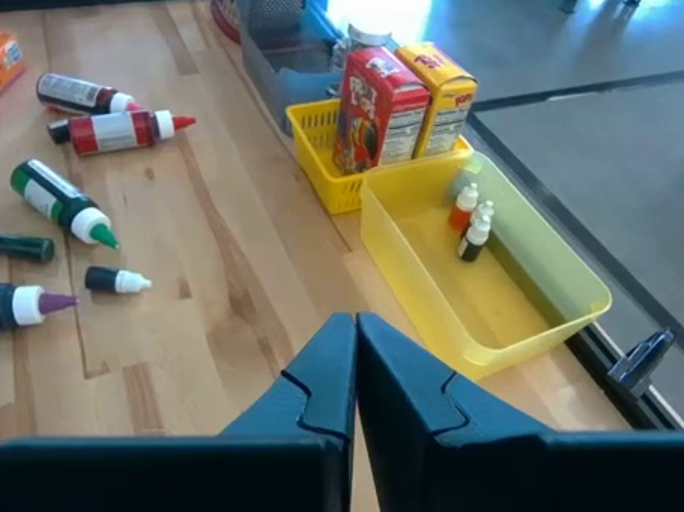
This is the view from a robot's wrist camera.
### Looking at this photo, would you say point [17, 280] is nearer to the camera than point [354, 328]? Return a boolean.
false

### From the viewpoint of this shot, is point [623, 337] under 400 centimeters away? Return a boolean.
true

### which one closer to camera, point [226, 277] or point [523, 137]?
point [226, 277]

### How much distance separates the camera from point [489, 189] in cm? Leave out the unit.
44.4

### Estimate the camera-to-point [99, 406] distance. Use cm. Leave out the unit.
31.8

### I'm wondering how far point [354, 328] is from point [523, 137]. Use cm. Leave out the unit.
218.2

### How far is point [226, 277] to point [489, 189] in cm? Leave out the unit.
24.4

